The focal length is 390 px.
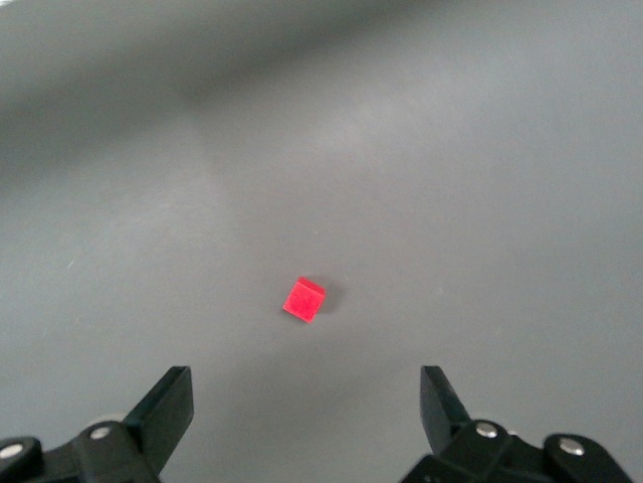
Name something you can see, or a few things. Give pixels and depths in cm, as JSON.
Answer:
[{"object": "red cube", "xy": [303, 298], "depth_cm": 44.5}]

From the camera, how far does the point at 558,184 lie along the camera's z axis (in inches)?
17.70

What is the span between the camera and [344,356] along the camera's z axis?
473 millimetres

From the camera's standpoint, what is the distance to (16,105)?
0.46 m

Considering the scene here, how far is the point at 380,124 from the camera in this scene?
17.76 inches

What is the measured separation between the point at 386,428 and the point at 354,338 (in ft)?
0.39

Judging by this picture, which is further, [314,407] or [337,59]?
[314,407]

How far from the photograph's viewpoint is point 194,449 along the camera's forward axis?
0.49 metres

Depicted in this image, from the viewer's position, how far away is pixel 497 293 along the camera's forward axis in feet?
1.51

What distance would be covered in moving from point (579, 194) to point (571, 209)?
20mm

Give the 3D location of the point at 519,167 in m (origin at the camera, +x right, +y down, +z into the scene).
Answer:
(0.228, -0.088, 0.449)

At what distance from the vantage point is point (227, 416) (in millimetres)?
483

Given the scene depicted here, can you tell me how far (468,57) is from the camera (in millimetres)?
442

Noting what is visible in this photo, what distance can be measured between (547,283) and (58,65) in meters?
0.64

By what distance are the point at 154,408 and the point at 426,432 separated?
3.66 inches

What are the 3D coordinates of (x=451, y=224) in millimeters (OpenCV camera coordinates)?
(150, -21, 457)

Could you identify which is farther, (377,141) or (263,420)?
(263,420)
